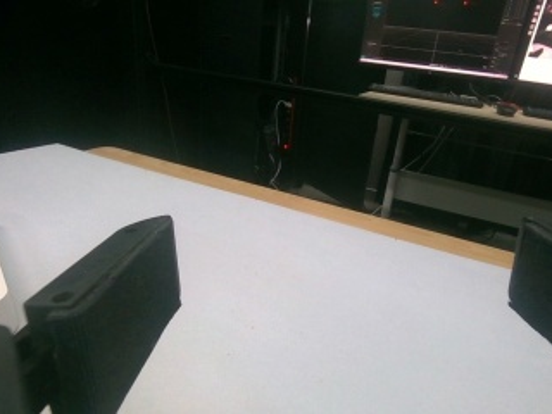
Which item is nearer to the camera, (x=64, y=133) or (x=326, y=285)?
(x=326, y=285)

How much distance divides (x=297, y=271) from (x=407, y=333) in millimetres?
121

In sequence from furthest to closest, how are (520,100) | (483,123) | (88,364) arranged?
1. (520,100)
2. (483,123)
3. (88,364)

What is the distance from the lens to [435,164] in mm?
2166

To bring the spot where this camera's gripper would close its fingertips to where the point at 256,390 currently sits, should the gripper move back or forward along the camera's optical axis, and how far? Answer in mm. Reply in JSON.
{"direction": "forward", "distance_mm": 134}

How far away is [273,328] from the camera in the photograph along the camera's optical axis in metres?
0.301

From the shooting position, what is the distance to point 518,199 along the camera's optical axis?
1.583 metres

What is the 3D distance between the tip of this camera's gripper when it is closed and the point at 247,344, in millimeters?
200

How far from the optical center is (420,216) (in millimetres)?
2201

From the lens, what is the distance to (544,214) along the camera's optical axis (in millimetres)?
1545

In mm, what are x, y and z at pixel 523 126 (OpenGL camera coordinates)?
(707, 229, -1018)

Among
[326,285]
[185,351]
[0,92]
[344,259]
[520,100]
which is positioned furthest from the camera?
[520,100]

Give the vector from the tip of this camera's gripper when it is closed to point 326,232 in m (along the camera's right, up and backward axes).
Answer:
(0.048, -0.023, -0.354)

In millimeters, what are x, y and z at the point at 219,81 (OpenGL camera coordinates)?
(-198, 449, -1358)

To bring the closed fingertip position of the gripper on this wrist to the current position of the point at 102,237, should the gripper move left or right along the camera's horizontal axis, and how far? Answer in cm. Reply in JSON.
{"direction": "left", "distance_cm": 19.9}

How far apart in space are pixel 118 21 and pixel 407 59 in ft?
3.930

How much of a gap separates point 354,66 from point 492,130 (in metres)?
1.215

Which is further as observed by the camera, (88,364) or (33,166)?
(33,166)

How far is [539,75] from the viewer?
1426mm

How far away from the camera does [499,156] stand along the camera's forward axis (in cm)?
195.7

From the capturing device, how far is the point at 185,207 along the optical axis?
1.628 feet

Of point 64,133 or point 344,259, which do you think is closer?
point 344,259

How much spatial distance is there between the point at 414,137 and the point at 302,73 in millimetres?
788

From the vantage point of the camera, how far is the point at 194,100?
5.666 feet

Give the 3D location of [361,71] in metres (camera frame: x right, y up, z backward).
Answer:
(0.486, 0.767, -2.090)

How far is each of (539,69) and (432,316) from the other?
1.564 m

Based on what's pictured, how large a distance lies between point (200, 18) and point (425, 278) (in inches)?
58.71
